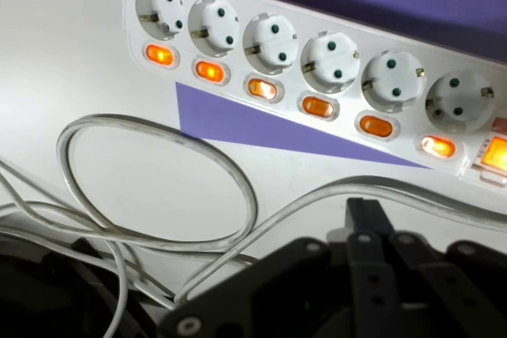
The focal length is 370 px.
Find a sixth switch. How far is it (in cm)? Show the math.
Position in the image: (437, 146)
Opposite edges: (421, 141), (455, 152)
Size in the image = √((455 - 421)² + (152 - 141)²) = 36 px
Real size ≈ 2.3 cm
Depth = focal length · real size / size in the image = 370 · 2.3 / 36 = 23.6 cm
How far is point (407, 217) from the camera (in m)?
0.311
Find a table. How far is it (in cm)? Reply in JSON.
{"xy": [25, 86], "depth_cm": 37.0}
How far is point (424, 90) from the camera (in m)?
0.230
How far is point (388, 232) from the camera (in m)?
0.136
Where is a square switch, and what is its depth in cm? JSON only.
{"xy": [504, 154], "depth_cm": 23.1}
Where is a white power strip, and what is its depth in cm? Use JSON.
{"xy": [348, 107], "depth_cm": 24.9}
